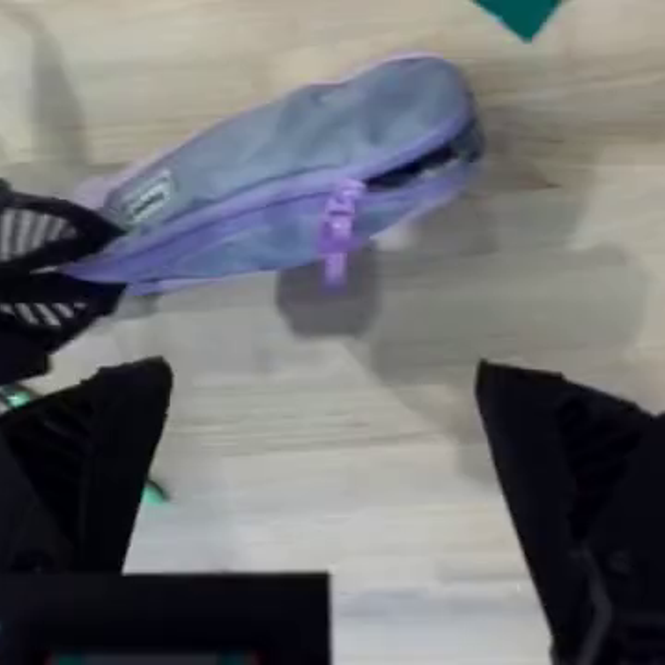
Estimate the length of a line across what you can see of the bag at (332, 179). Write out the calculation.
Real size ≈ 18.4 cm
Opposite edges: (94, 280), (475, 120)
Apparent size = √((475 - 94)² + (280 - 120)²) = 413 px
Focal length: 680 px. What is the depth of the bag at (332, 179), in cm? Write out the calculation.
Depth = focal length · real size / apparent size = 680 · 18.4 / 413 = 30.3 cm
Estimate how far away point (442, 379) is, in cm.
38.4
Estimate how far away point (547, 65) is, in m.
0.344
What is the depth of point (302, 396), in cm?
39.8
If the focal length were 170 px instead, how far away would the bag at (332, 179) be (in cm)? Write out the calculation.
Depth = focal length · real size / apparent size = 170 · 18.4 / 413 = 7.6 cm
